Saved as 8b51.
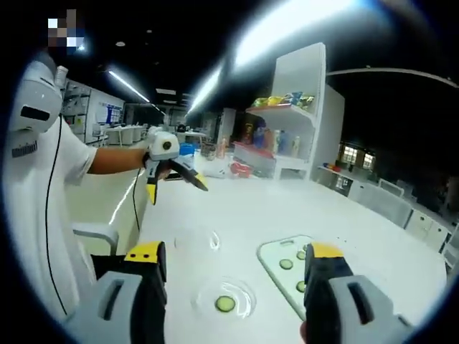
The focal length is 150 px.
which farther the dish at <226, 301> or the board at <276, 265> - the board
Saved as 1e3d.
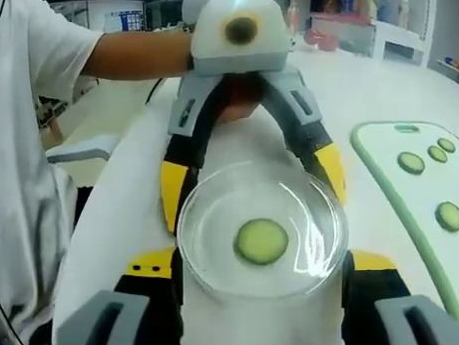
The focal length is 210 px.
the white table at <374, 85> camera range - 13.4 inches
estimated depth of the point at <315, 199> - 5.7 inches
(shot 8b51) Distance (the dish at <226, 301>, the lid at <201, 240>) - 6.9 inches
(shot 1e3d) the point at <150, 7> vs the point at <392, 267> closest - the point at <392, 267>
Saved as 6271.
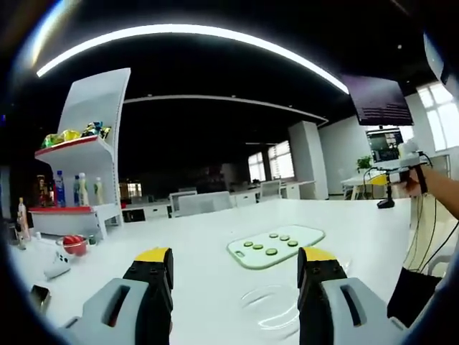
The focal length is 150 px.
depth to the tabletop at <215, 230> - 26.2 inches
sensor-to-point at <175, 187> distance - 154.7 inches
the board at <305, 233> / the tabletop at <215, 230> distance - 15.8 inches
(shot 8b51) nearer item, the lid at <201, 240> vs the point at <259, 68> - the lid at <201, 240>
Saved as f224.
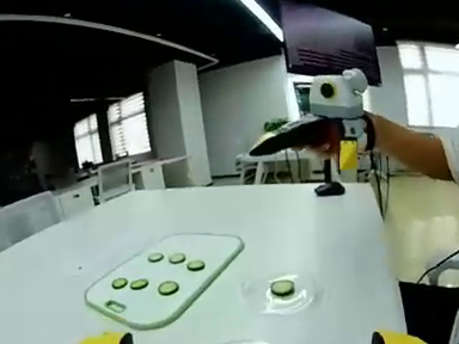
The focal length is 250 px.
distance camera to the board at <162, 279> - 14.6 inches
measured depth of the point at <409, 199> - 104.7 inches
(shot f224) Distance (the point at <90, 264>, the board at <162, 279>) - 8.8 inches
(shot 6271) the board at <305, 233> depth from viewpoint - 17.1 inches
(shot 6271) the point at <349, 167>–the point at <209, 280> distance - 199.6 inches
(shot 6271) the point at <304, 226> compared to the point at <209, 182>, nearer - the point at <304, 226>
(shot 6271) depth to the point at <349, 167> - 147.9 inches
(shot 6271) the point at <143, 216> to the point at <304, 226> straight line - 97.4 inches
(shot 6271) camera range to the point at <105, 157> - 29.2 inches
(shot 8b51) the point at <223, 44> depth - 92.1 inches
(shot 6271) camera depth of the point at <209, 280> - 10.4 inches
